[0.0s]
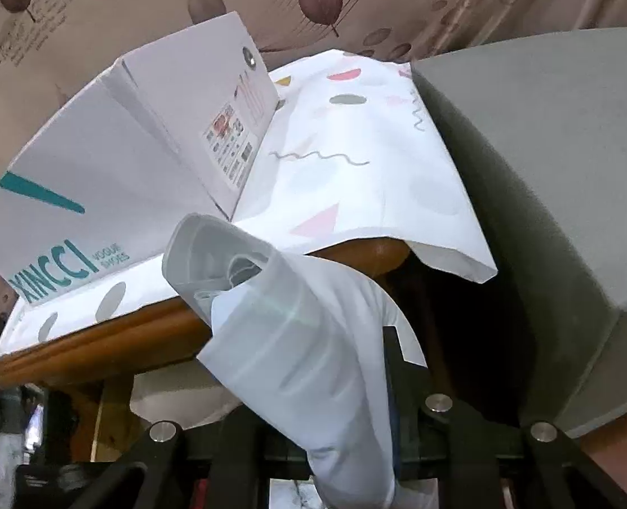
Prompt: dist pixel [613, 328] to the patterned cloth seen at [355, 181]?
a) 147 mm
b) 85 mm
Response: a

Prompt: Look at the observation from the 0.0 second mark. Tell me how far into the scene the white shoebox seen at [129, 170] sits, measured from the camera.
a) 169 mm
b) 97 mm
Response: a

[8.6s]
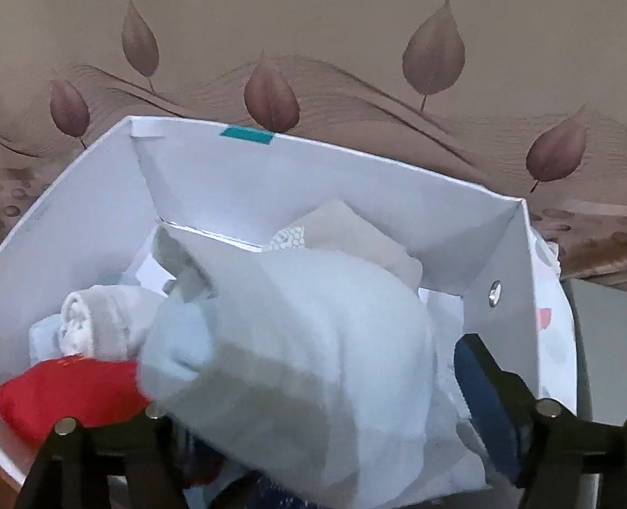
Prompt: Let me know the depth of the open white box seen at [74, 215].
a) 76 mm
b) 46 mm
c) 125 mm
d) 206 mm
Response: d

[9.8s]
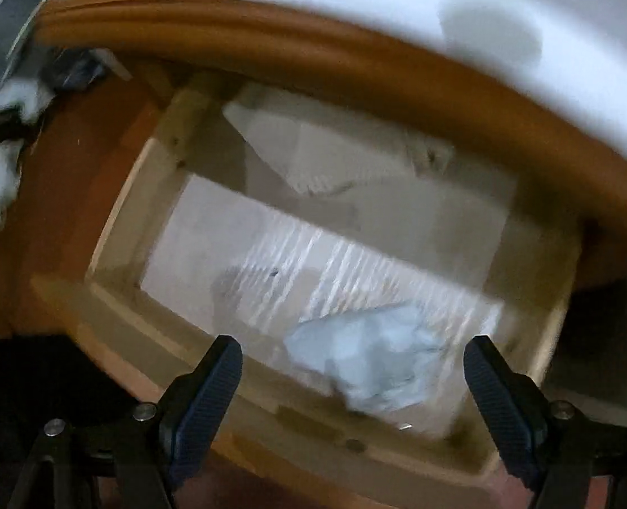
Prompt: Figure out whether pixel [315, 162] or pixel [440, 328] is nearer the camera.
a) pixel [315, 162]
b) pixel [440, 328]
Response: b

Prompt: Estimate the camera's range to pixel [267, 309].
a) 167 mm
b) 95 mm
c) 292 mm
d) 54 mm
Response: c

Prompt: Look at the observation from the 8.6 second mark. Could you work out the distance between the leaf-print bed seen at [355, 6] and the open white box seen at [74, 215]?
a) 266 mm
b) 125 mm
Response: a

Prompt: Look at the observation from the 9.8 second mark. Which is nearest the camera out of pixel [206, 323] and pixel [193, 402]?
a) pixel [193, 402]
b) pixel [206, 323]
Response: a

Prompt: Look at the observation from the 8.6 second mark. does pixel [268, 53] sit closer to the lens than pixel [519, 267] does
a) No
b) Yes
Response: a

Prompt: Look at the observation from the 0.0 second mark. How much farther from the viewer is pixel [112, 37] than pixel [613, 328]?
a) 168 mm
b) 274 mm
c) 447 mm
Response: b

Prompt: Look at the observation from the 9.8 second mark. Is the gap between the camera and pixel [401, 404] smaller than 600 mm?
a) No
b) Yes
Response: b

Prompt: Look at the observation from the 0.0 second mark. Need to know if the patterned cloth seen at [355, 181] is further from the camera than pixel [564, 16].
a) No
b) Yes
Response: a

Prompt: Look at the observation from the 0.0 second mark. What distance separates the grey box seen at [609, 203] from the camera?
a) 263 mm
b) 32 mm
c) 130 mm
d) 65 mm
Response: c

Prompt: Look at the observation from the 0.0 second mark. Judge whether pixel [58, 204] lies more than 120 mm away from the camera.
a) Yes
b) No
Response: a

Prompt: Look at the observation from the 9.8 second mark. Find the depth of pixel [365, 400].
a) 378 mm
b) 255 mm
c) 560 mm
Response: b

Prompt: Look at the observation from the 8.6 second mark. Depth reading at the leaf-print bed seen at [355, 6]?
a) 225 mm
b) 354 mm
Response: a

